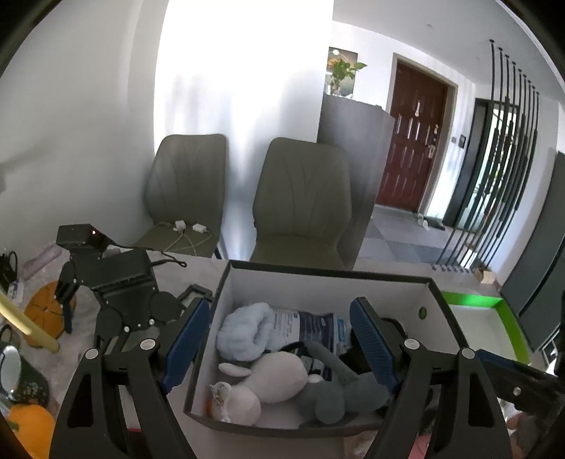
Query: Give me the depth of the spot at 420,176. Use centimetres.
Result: 244.5
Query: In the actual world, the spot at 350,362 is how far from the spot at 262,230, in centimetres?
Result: 82.0
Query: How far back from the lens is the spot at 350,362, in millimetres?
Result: 240
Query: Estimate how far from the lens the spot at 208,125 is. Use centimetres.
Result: 86.4
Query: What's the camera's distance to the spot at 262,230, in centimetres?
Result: 101.4
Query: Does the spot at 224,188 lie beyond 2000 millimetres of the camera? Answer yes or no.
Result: no
